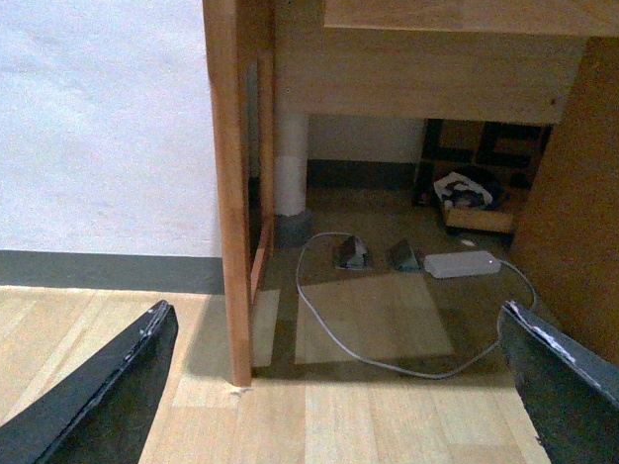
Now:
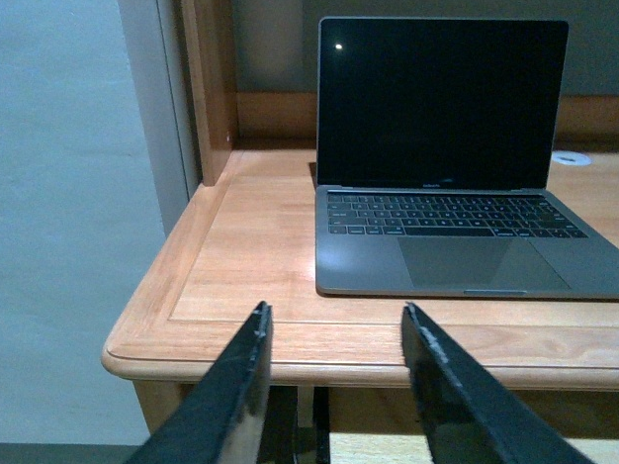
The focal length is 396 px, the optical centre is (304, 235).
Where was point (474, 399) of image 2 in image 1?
on the gripper
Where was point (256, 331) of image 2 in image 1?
on the gripper
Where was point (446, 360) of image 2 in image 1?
on the gripper
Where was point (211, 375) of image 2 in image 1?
on the gripper
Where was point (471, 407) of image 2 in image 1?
on the gripper
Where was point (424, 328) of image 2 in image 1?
on the gripper
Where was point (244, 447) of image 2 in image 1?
on the gripper
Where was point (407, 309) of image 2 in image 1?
on the gripper
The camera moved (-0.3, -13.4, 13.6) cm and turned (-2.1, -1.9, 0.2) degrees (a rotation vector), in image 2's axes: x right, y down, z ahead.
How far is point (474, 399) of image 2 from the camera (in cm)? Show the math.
In image 1: it moves with the camera, so can't triangulate
Depth ~ 6.8 cm
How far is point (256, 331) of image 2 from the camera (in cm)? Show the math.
In image 1: it moves with the camera, so can't triangulate
Depth ~ 8.5 cm
